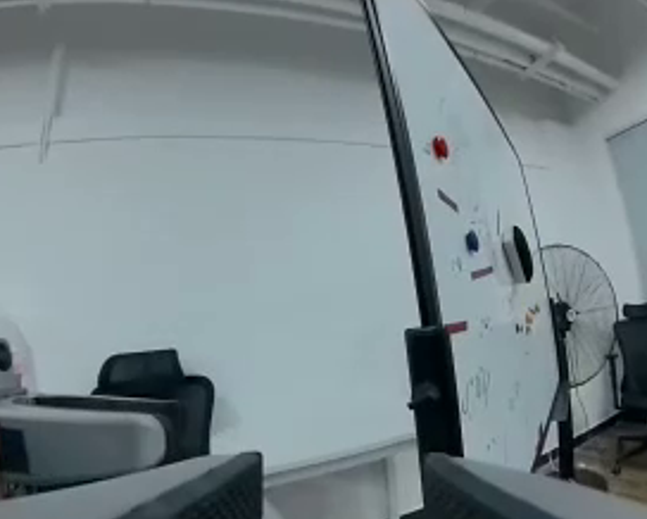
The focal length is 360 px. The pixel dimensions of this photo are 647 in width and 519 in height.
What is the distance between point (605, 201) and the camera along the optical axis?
2665 millimetres

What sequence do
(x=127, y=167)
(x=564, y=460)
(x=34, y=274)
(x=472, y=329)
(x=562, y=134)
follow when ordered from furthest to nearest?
(x=562, y=134), (x=127, y=167), (x=34, y=274), (x=564, y=460), (x=472, y=329)

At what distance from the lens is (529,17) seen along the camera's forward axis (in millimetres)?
2592

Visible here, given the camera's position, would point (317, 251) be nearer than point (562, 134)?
Yes

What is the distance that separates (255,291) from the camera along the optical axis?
1.70 m

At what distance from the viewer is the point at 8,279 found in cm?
135.8

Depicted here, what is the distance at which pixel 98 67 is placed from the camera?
5.611 ft

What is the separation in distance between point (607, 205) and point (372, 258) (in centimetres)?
239.5

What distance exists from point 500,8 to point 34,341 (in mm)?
3954

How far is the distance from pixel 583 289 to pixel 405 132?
7.182 ft

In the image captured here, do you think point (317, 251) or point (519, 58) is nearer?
point (317, 251)

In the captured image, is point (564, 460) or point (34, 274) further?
point (34, 274)

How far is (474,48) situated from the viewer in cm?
206.3

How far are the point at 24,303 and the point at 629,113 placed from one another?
4.31 metres

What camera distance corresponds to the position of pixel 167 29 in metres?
1.89

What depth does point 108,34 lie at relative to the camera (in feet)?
5.81

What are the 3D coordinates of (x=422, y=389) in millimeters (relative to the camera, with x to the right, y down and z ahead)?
(82, 108, 281)

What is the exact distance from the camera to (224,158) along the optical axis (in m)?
1.80

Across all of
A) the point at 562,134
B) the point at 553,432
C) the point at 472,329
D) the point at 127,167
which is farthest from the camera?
the point at 562,134

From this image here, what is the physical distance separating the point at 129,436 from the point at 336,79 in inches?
93.01

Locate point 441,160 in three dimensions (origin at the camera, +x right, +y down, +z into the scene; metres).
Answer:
(0.143, -0.122, 0.420)

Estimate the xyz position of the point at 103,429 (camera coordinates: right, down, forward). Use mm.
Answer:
(-92, 69, 127)

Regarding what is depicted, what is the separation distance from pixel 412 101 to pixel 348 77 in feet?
6.76
